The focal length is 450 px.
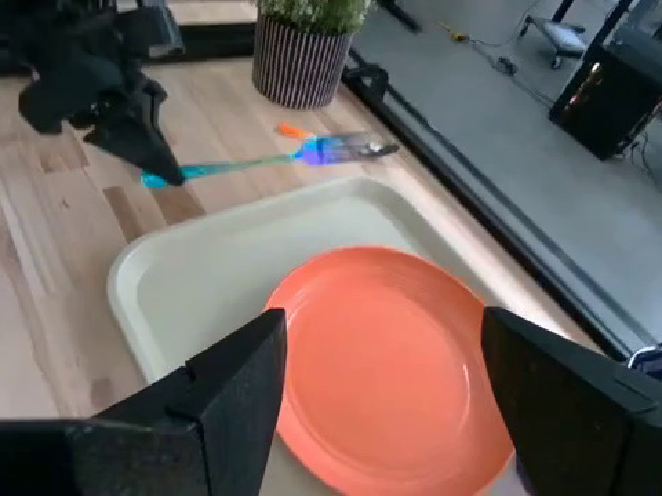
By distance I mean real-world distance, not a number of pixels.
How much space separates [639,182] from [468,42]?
74.21 inches

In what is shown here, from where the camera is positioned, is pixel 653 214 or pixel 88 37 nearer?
pixel 88 37

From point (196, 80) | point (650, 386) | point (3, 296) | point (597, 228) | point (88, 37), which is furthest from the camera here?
point (597, 228)

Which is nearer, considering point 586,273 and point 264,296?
point 264,296

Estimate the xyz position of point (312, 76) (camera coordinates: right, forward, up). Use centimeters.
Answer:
(-2.7, 66.3, 25.5)

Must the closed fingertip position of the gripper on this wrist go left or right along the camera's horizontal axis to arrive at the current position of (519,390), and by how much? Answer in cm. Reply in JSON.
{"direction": "right", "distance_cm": 2.2}

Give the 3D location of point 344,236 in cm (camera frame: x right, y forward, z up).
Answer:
(1.6, 54.6, 1.4)

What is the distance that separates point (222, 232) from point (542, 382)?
452 millimetres

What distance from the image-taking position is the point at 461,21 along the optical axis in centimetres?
414.8

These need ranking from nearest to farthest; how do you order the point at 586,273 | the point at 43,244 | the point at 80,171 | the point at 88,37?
the point at 88,37 < the point at 43,244 < the point at 80,171 < the point at 586,273

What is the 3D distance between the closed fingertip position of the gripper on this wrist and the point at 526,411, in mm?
36

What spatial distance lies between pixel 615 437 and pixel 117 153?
389 mm

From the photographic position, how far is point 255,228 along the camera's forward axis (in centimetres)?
52.2

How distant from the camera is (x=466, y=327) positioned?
1.596 feet

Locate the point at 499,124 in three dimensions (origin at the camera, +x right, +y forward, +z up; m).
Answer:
(1.161, 3.029, 0.848)

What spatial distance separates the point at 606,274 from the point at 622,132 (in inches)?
47.49

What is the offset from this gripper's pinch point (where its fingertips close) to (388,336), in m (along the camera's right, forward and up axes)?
(0.046, 0.356, -0.074)

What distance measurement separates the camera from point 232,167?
1.922ft

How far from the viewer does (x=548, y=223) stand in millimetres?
2411

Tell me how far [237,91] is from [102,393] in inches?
19.46

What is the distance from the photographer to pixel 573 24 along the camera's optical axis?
178.22 inches

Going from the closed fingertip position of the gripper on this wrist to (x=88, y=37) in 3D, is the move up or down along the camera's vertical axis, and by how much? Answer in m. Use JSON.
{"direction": "up", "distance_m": 0.176}

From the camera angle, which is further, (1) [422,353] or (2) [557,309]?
(2) [557,309]

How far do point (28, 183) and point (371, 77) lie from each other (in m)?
0.551

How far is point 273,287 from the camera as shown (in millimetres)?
474

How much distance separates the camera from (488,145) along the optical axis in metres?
2.807

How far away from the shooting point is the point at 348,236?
1.797ft
